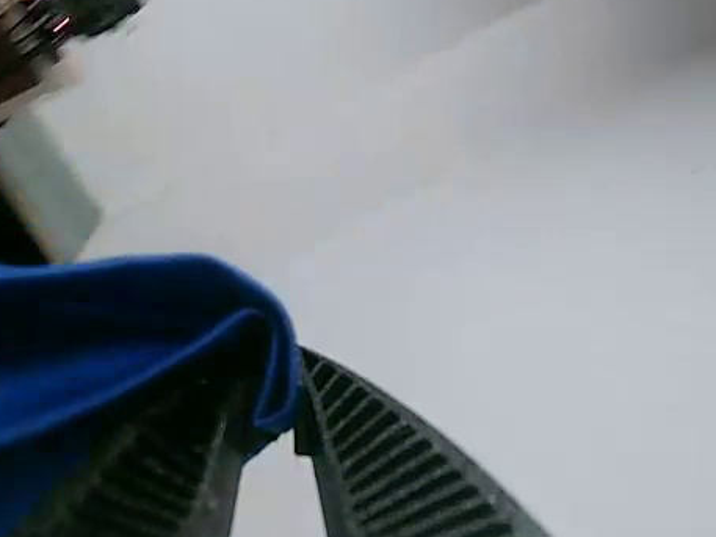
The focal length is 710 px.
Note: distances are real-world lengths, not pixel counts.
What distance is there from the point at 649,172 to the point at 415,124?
366 mm

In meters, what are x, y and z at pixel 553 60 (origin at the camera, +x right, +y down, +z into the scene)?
(0.293, -0.313, 1.072)

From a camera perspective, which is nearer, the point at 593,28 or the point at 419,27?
the point at 593,28

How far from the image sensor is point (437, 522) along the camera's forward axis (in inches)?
3.49

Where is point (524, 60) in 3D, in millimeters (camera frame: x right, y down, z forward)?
(247, -311, 1062)

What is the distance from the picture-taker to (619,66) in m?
1.093

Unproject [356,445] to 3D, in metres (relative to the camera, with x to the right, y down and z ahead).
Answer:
(0.000, 0.026, 0.104)

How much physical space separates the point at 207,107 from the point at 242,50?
0.371ft

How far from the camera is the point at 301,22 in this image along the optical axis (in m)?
1.209

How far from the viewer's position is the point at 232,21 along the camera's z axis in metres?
1.191

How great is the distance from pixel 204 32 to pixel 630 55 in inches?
26.97

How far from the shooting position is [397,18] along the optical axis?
4.038 ft

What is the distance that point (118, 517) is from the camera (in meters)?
0.087

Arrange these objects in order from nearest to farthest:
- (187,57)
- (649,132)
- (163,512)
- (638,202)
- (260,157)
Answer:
1. (163,512)
2. (638,202)
3. (649,132)
4. (260,157)
5. (187,57)

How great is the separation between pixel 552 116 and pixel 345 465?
42.08 inches

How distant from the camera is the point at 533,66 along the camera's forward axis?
1067 mm

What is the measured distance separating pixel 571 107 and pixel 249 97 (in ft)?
1.743

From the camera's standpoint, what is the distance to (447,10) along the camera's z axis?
1240 millimetres

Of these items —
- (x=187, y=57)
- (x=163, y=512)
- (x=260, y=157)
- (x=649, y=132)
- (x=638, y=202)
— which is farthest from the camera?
(x=187, y=57)

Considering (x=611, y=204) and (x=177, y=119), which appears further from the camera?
(x=177, y=119)

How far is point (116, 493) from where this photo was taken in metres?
0.090

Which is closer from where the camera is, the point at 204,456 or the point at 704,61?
the point at 204,456

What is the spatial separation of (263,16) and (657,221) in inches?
30.51
